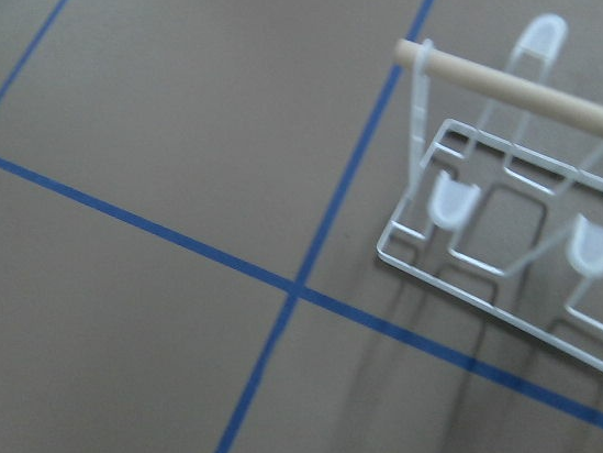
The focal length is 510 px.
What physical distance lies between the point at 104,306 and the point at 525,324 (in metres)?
0.337

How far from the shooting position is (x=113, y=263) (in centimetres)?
44.9

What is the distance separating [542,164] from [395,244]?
132 mm

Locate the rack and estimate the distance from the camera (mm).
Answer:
(514, 228), 396 mm

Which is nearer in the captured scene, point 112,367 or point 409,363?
point 409,363

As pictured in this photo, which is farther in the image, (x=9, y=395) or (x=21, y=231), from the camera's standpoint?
(x=21, y=231)

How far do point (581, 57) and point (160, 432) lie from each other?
0.465 metres

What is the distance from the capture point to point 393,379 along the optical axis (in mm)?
374

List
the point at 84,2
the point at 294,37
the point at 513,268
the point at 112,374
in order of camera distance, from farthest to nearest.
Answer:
the point at 84,2 → the point at 294,37 → the point at 112,374 → the point at 513,268

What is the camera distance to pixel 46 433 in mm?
406

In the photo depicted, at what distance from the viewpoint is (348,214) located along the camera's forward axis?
42.5 cm

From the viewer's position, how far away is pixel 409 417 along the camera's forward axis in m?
0.364

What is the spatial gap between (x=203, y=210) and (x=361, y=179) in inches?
5.60

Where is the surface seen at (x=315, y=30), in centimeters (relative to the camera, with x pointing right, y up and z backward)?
(1.4, 19.4, -49.9)

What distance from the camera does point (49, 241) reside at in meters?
0.469

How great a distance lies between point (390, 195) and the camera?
0.425 meters

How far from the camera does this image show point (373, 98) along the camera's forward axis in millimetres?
461

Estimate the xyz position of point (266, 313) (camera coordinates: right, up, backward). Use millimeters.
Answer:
(-28, -70, -409)
